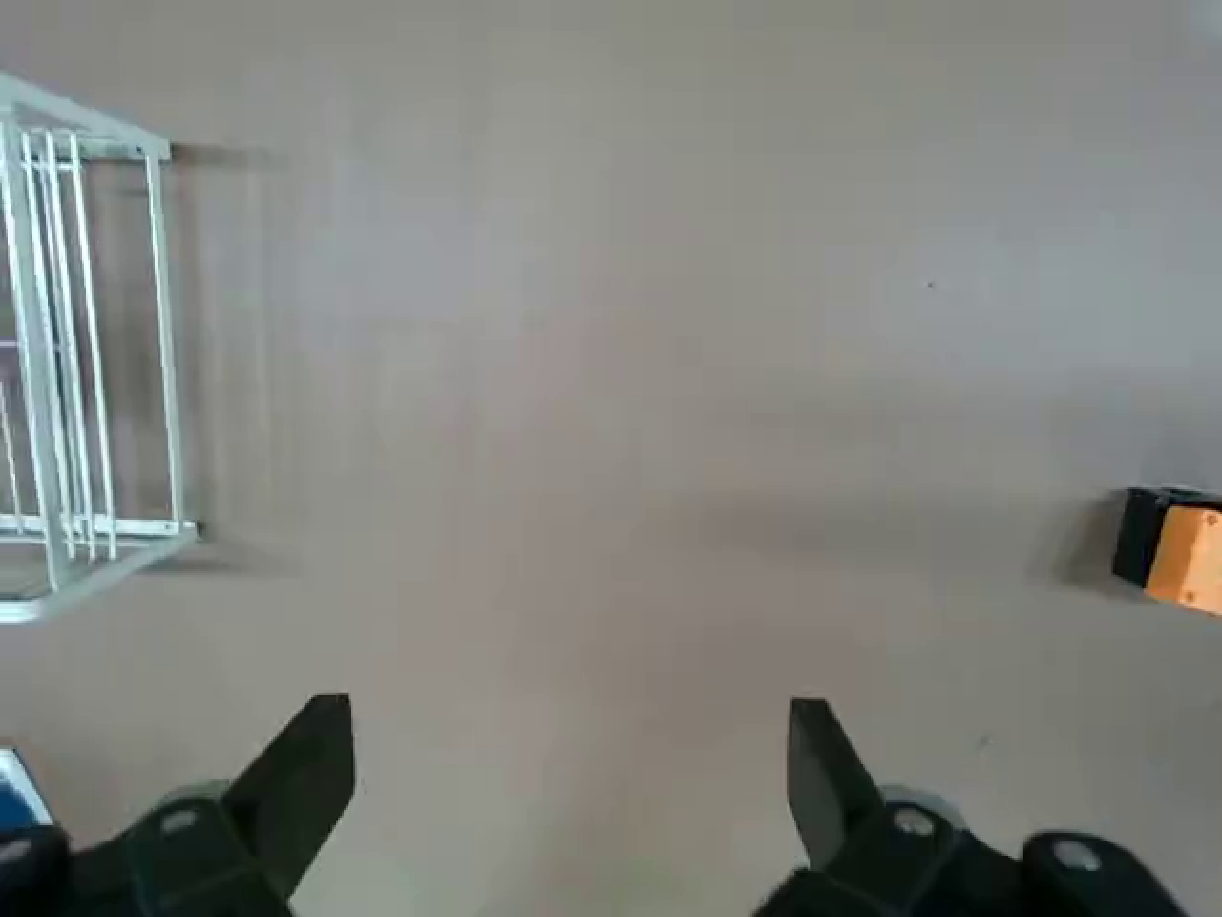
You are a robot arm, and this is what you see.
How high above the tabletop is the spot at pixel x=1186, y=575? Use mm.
76mm.
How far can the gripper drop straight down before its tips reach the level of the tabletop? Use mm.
447mm.
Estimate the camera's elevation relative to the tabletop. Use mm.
591mm.
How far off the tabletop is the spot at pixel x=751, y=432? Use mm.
0mm.
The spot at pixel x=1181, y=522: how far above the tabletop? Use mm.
61mm.
